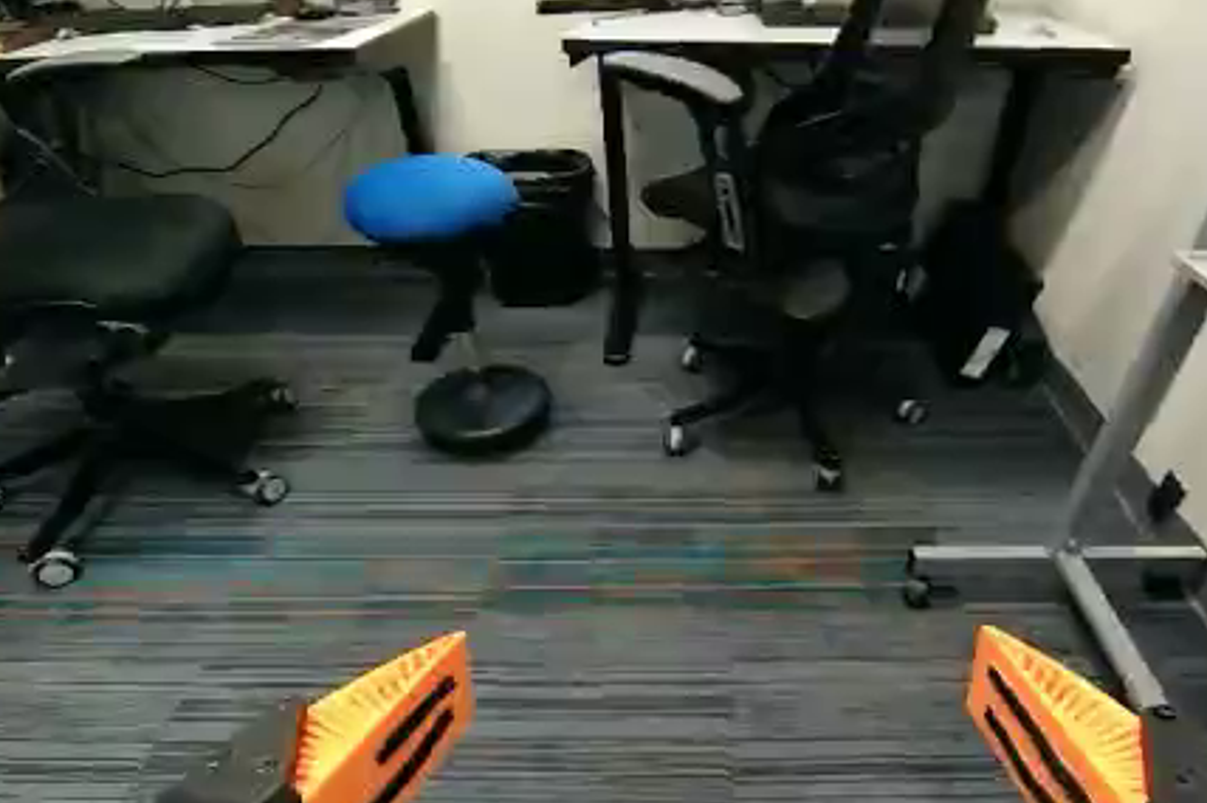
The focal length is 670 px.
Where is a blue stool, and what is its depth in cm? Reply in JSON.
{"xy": [427, 207], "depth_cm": 120.4}
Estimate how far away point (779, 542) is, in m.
1.379
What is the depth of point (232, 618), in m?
1.214
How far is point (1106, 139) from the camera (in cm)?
154.7
